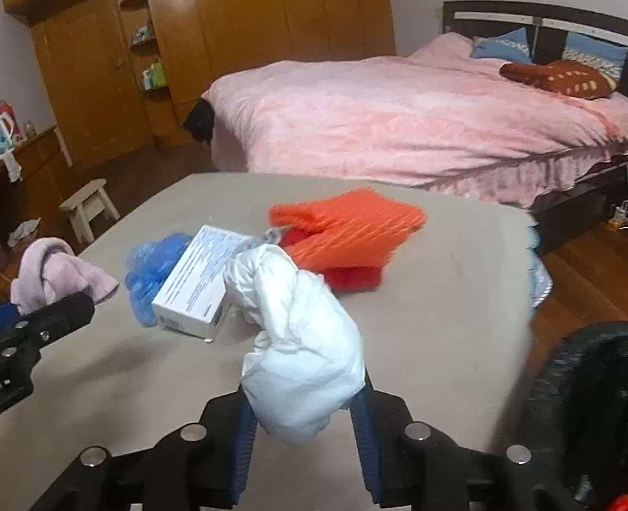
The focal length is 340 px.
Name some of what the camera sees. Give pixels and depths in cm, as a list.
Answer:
- pink cover [415,123]: 69.3 cm
- small wooden stool [87,208]: 161.3 cm
- blue plastic bag [149,267]: 28.7 cm
- crumpled white paper wad [298,346]: 9.6 cm
- white box [198,284]: 27.4 cm

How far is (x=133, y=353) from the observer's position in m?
0.267

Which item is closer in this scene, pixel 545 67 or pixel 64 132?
pixel 545 67

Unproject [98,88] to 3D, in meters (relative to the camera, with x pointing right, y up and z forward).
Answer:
(-2.206, 1.789, 2.719)

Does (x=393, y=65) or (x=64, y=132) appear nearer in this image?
(x=393, y=65)

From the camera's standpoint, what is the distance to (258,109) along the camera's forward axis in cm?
76.8

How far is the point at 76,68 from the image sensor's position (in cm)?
249.4

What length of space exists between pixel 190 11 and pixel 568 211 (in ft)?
10.081

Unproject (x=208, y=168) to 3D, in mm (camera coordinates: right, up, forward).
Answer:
(-729, 616, 2262)

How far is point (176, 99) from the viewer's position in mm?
2677

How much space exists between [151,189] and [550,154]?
2.257 meters

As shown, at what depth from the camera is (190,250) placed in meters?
0.300

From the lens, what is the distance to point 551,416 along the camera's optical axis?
149 millimetres

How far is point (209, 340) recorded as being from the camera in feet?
0.883

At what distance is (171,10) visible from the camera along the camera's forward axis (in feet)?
7.215

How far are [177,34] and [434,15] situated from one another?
227.5 cm

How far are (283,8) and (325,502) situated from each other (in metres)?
3.448

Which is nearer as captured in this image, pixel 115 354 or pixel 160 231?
pixel 115 354
